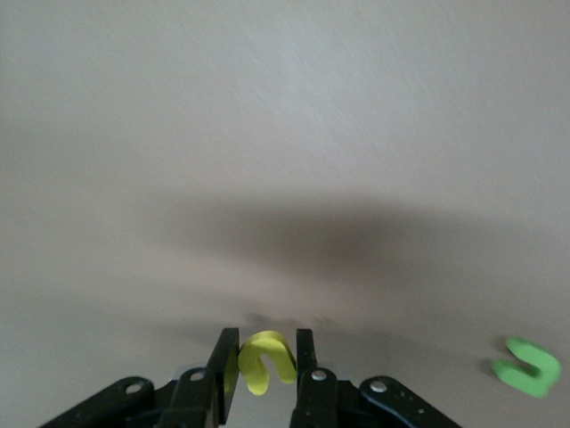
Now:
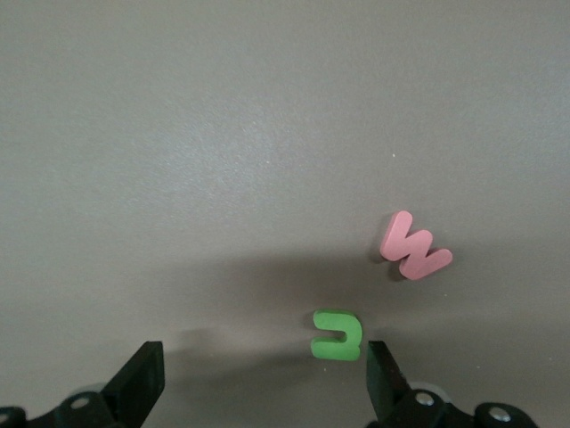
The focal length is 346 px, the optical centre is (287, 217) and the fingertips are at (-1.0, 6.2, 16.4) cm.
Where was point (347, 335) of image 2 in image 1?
[542, 374]
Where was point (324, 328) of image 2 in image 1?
[522, 358]
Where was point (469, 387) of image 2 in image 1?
out of view
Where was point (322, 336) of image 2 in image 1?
[507, 360]
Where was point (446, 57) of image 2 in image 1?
out of view
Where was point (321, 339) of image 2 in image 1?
[511, 365]
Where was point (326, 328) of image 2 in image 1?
[524, 359]
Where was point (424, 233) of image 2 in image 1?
out of view
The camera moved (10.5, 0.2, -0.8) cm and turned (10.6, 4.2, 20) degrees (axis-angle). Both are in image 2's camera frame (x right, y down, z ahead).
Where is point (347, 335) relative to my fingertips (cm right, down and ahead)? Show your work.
Same point in image 1: (542, 374)
Lens distortion: small
Corrected for the turn = (542, 374) rotated by (-10.6, -4.2, -20) degrees = (572, 346)
Disparity in x = 572 - 347 = 225 px
Pixels from centre = 572 - 287 = 285 px
Depth = (focal length × move right - pixels from centre × move ahead) / disparity = (346 × 10.5 - 285 × (-0.8)) / 225 = (3633 - (-228)) / 225 = 3861 / 225 = 17.2 cm
Right of the camera = (x - centre x) × depth / focal length = (347 - 287) × 17.2 / 346 = 3.0 cm
Down from the camera = (y - centre y) × depth / focal length = (335 - 217) × 17.2 / 346 = 5.9 cm
Offset = (right, down, depth) - fingertips = (3.0, 5.9, 17.2) - (-1.0, 6.2, 16.4) = (4.0, -0.3, 0.8) cm
Between the fingers? maybe
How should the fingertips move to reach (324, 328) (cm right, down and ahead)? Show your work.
Same point in image 1: (522, 358)
Lens distortion: small
Corrected for the turn = (522, 358) rotated by (-10.6, -4.2, -20) degrees = (547, 338)
Disparity in x = 547 - 324 = 223 px
Pixels from centre = 547 - 287 = 260 px
Depth = (focal length × move right - pixels from centre × move ahead) / disparity = (346 × 10.5 - 260 × (-0.8)) / 223 = (3633 - (-208)) / 223 = 3841 / 223 = 17.2 cm
Right of the camera = (x - centre x) × depth / focal length = (324 - 287) × 17.2 / 346 = 1.8 cm
Down from the camera = (y - centre y) × depth / focal length = (328 - 217) × 17.2 / 346 = 5.5 cm
Offset = (right, down, depth) - fingertips = (1.8, 5.5, 17.2) - (-1.0, 6.2, 16.4) = (2.8, -0.7, 0.8) cm
Between the fingers? maybe
